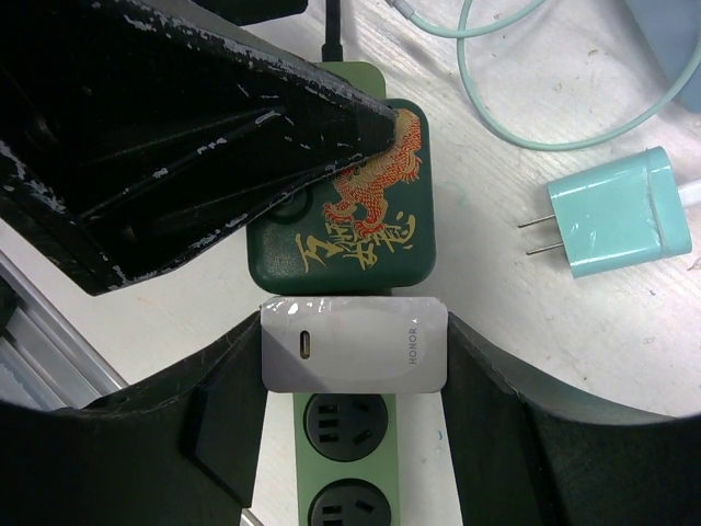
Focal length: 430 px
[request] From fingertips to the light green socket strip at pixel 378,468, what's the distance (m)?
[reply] 0.071 m
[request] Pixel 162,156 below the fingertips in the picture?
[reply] No
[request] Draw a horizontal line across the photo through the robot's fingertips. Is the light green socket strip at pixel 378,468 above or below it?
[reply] Below
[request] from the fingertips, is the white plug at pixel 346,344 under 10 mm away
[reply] No
